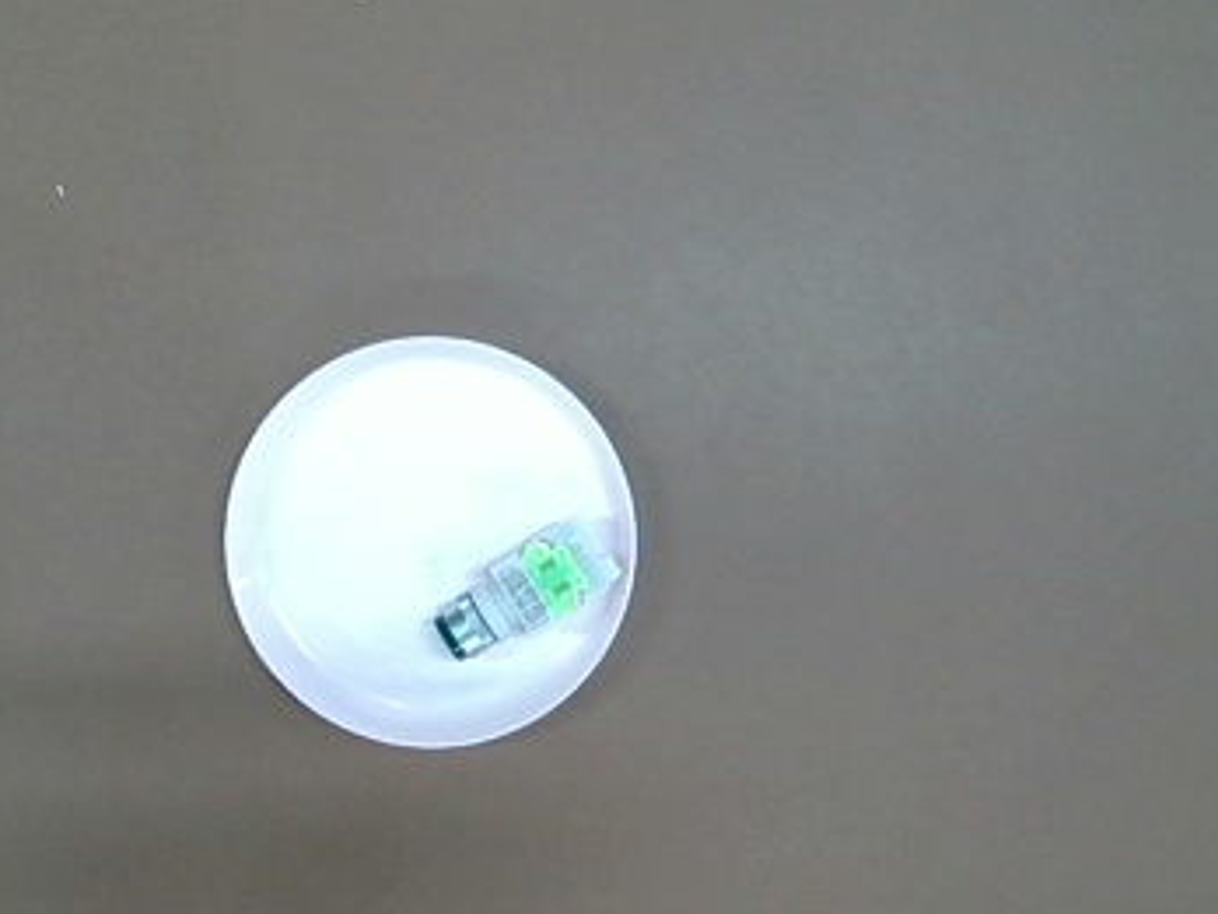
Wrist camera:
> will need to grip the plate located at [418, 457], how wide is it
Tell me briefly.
Measured across, the plate located at [418, 457] comes to 18.4cm.
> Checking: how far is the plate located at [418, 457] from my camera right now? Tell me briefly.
In camera coordinates, the plate located at [418, 457] has a depth of 61.3cm.
